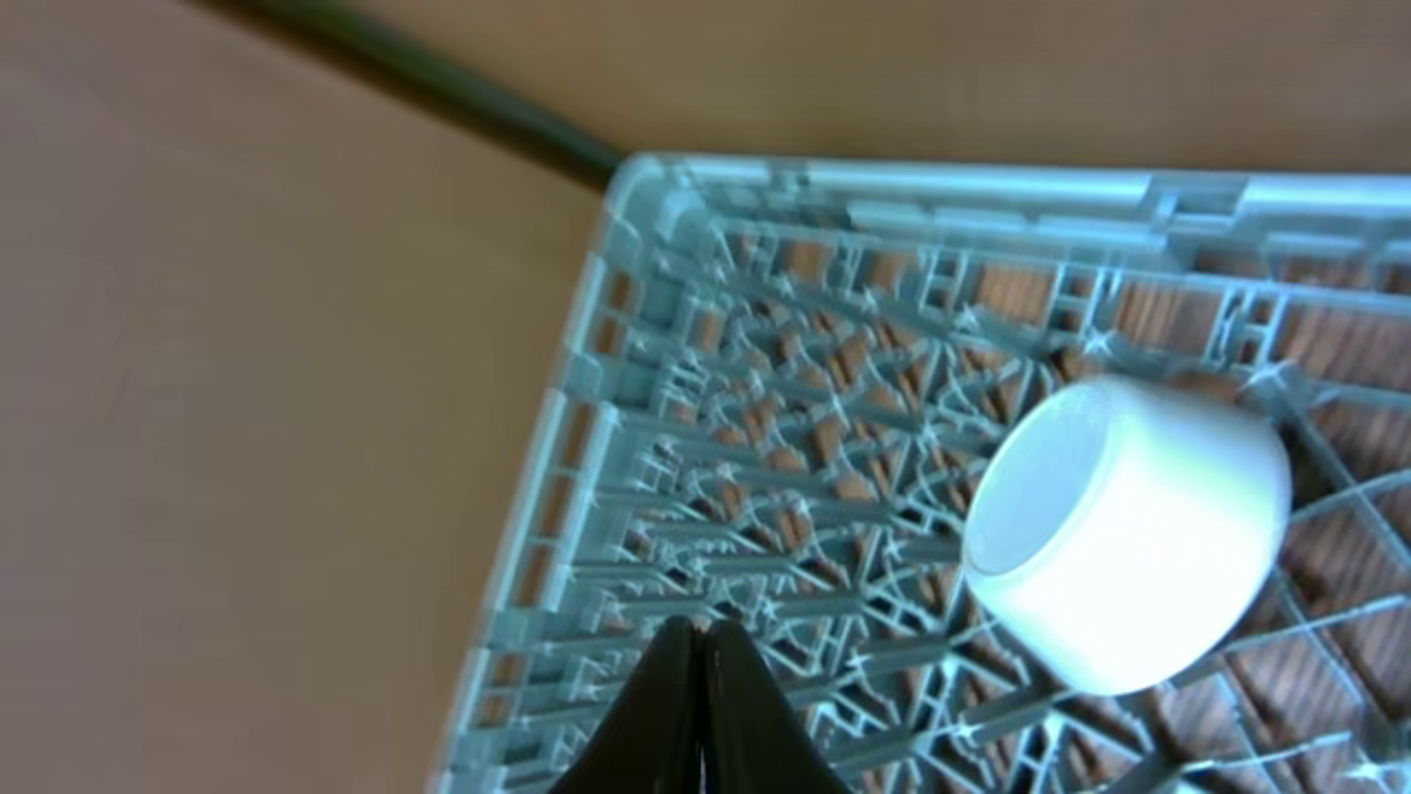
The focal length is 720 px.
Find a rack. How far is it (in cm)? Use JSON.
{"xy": [728, 442], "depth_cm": 48.8}
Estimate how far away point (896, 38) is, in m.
0.274
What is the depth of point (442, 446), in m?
0.521
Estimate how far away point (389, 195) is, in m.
0.451
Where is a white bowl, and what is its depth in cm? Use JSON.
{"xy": [1125, 530], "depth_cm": 21.8}
